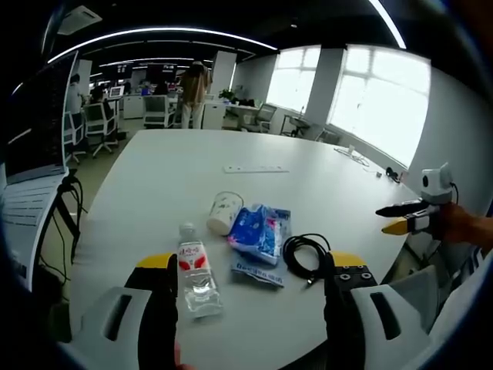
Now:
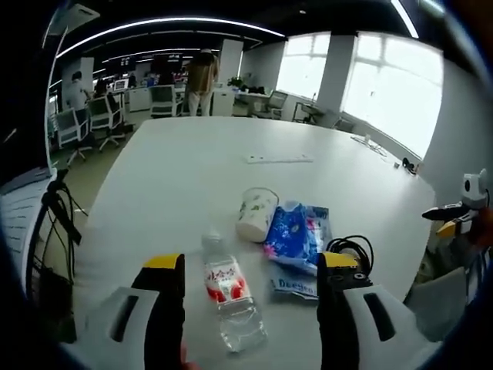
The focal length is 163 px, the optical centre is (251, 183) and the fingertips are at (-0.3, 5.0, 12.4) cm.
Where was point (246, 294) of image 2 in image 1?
[206, 267]
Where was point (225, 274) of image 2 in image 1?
[192, 250]
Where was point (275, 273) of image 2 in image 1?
[235, 259]
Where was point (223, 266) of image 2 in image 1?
[191, 245]
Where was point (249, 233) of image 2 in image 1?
[216, 227]
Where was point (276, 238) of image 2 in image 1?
[238, 232]
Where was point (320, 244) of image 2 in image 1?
[278, 240]
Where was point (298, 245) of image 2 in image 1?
[256, 238]
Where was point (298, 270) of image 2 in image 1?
[254, 258]
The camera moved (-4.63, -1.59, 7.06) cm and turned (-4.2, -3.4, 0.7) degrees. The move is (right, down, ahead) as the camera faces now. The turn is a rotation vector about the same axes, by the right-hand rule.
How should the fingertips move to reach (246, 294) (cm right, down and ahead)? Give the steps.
Match in image 1: (206, 267)
Lens distortion: too large to triangulate
Depth by eye: about 14.9 cm
Right of the camera: about -0.6 cm
Down from the camera: about 12.2 cm
From the fingertips = (right, down, depth) - fingertips = (-0.6, 12.2, 14.9) - (-0.3, 5.0, 12.4) = (-0.3, 7.2, 2.5) cm
Between the fingers? no
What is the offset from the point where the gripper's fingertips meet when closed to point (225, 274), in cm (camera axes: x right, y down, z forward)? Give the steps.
Match in image 1: (192, 250)
Lens distortion: large, but it has little effect on this depth
Without the rotation = (192, 250) rotated by (4.2, 3.4, -0.7) degrees = (205, 236)
Parallax in y = 236 - 274 = -38 px
Pixels from centre = 236 - 183 = 53 px
Depth = (focal length * move down - pixels from centre * move ahead) / parallax = (163 * (-1.59) - 53 * 7.06) / (-38) = (-259.17 - 374.18) / (-38) = -633.35 / (-38) = 16.7 cm
Right of the camera: about -3.0 cm
Down from the camera: about 10.5 cm
From the fingertips = (right, down, depth) - fingertips = (-3.0, 10.5, 16.7) - (-0.3, 5.0, 12.4) = (-2.7, 5.5, 4.3) cm
Between the fingers? no
